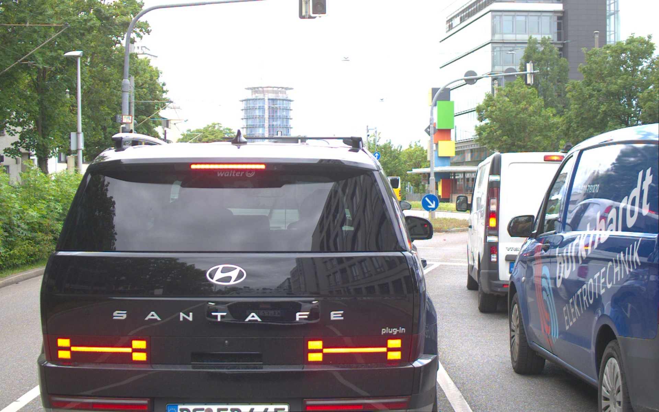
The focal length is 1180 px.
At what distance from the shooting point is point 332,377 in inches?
195

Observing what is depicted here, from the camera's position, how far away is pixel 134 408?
16.0 ft

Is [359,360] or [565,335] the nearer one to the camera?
[359,360]

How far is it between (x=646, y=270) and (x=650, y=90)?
6077 cm

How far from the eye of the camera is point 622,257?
640cm

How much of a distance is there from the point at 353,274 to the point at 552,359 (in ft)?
13.3

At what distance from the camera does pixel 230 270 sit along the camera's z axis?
4.88 m

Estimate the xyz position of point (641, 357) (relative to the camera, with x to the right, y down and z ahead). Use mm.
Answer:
(1579, 778, 5916)

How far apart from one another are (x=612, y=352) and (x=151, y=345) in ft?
9.87

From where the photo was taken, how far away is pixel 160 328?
4.86 m

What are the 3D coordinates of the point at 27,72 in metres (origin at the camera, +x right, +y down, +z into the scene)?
(-11.23, -4.79, 44.01)

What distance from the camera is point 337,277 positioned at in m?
4.94

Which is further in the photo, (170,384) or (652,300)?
(652,300)

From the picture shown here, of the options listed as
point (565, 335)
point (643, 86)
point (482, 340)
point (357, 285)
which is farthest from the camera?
point (643, 86)

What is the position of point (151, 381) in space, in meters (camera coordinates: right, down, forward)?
(-0.74, 0.75, 4.91)

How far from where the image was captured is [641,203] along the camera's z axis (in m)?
6.30

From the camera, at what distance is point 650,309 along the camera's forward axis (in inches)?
230

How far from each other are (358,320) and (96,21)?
4315 cm

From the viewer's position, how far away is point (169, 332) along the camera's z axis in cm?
494

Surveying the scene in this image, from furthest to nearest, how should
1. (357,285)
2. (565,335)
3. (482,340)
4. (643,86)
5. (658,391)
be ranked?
(643,86), (482,340), (565,335), (658,391), (357,285)

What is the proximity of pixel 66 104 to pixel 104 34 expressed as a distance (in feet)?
11.3

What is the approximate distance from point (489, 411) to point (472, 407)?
0.16 metres

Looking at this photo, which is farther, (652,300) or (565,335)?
(565,335)
